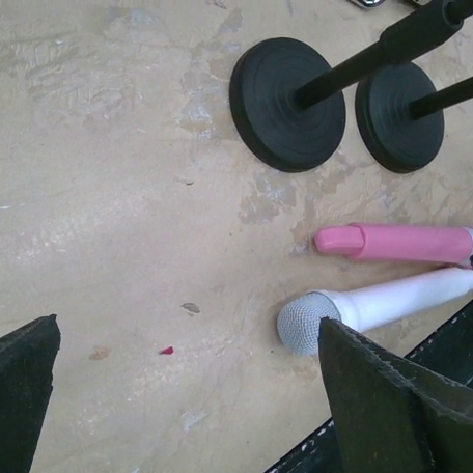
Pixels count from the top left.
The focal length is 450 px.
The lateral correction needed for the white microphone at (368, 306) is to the right.
